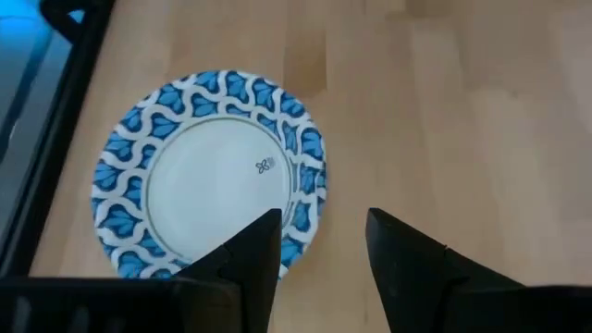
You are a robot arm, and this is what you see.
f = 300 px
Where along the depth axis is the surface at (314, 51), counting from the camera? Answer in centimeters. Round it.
Approx. 34 cm
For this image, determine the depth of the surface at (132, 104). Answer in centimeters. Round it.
Approx. 34 cm
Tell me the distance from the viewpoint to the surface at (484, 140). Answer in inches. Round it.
Approx. 11 in
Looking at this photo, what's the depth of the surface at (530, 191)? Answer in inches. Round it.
Approx. 10 in
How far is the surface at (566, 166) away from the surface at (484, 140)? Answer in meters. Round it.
Approx. 0.07 m
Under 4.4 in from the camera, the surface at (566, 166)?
Nope
